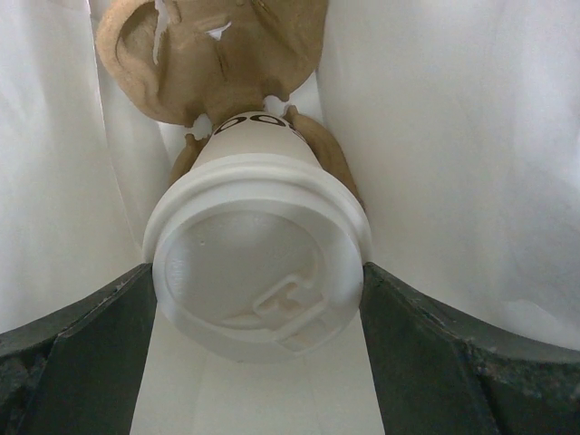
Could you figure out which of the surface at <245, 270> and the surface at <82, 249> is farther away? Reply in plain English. The farther one is the surface at <82, 249>.
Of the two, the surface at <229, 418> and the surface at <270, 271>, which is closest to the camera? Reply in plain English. The surface at <270, 271> is closer.
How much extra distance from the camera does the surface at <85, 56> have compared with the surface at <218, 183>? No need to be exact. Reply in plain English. by 11 cm
